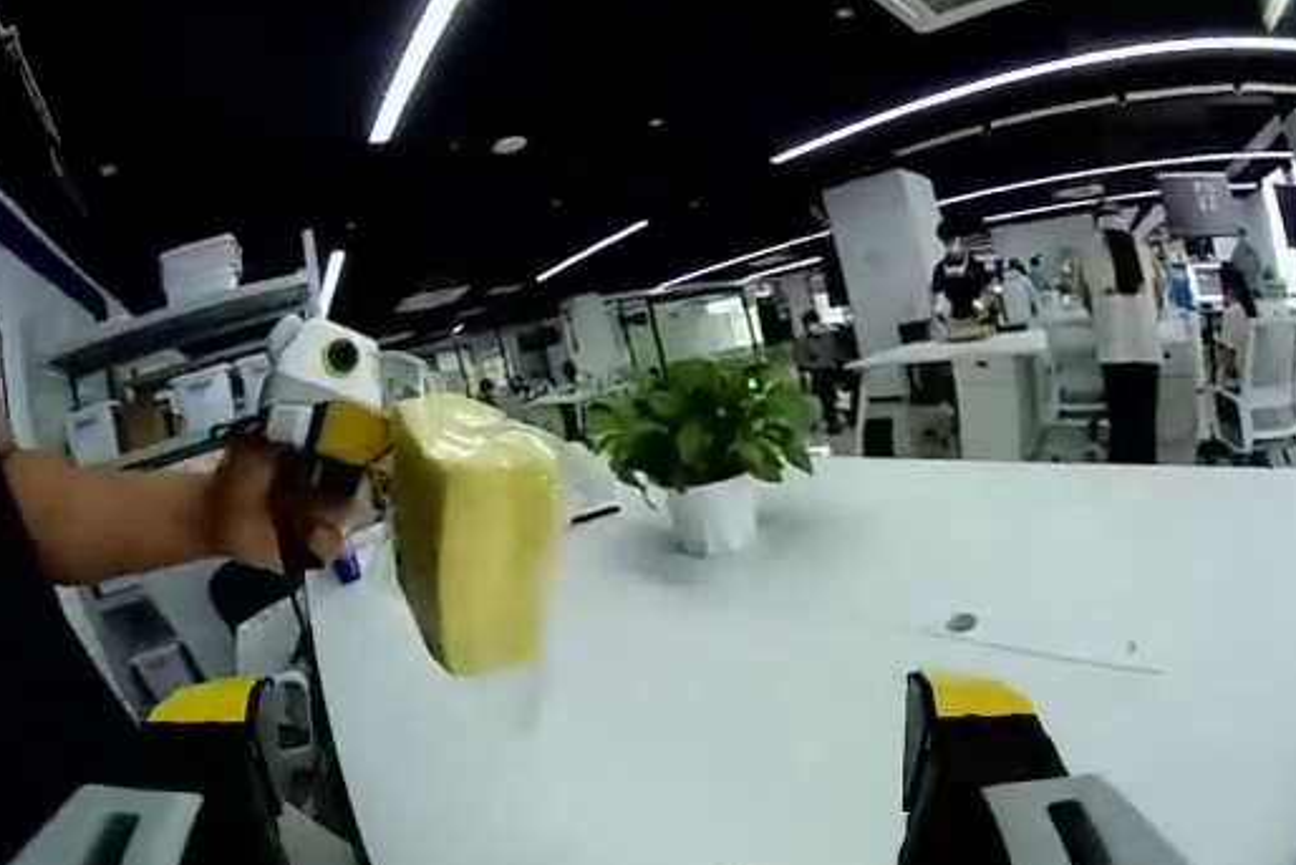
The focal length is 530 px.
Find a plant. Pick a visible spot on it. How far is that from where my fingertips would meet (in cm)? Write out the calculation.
Where the fingertips would meet: pixel (635, 667), depth ~ 12.8 cm
Plant: pixel (707, 422), depth ~ 76.7 cm
Forward = object depth - fingertip depth = 76.7 - 12.8 = 63.9 cm
Right of the fingertips ~ 15.9 cm
Down from the fingertips ~ -9.7 cm
Total distance = sqrt(forward**2 + right**2 + down**2) = sqrt(63.9**2 + 15.9**2 + (-9.7)**2) = 66.6 cm
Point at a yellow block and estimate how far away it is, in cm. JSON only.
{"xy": [477, 503], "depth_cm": 14.6}
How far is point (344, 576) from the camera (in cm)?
114.4
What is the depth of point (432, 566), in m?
0.151
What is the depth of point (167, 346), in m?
2.055
